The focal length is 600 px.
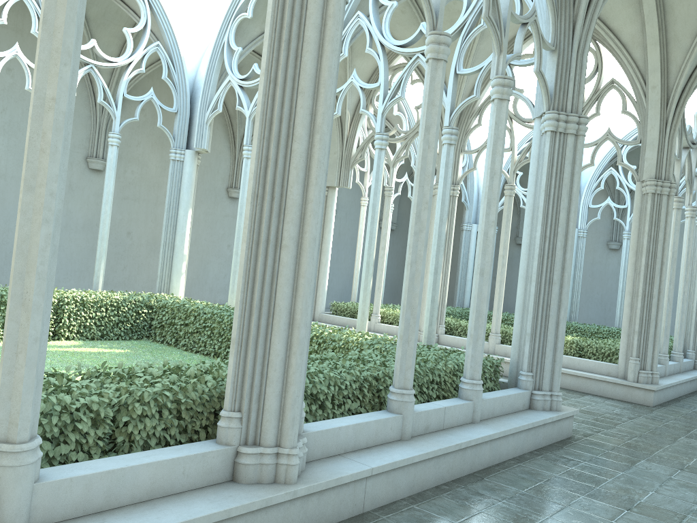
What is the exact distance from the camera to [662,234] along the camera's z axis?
11.0 meters

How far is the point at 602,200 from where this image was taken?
2428cm

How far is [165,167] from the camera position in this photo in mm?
17648

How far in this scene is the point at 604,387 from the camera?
11225 mm

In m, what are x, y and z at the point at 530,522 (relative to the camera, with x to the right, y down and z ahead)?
(1.43, 2.05, 4.74)

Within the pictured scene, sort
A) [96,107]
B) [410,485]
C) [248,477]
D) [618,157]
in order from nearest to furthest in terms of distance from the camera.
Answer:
[248,477] → [410,485] → [618,157] → [96,107]

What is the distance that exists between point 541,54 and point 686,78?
5.33 meters

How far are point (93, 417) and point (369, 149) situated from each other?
49.6 ft

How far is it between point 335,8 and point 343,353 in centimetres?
526

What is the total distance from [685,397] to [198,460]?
11.5 metres

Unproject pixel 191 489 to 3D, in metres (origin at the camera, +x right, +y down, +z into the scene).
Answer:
(-0.97, 1.42, 3.75)

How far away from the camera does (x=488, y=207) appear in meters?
6.46

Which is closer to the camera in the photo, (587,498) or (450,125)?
(587,498)

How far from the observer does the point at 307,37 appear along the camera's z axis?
13.4ft

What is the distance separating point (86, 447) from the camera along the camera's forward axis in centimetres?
367

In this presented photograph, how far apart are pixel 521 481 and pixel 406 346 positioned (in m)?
1.76

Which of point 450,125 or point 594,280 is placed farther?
point 594,280

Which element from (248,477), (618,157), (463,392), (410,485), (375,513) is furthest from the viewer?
(618,157)

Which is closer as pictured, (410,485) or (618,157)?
(410,485)

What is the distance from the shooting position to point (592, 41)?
12.3 meters

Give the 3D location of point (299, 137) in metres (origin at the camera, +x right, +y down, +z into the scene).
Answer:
(-0.33, -0.83, 4.07)

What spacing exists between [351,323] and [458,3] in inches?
315

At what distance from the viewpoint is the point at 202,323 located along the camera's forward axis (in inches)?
418
